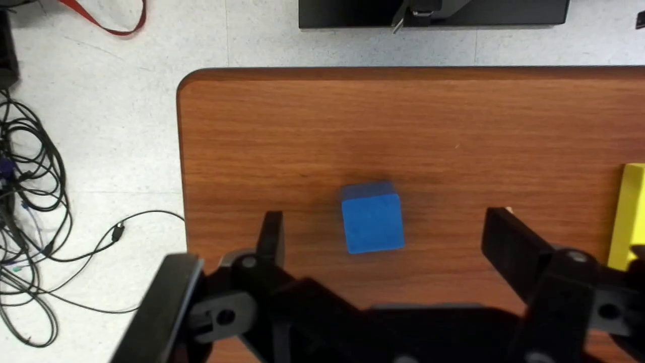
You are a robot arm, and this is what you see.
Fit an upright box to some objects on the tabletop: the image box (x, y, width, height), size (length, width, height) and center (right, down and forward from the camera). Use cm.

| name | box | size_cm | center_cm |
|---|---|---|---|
| blue cube | [341, 182, 63, 72] | [2.6, 2.6, 5.4] | [2.5, 1.4, 19.4] |

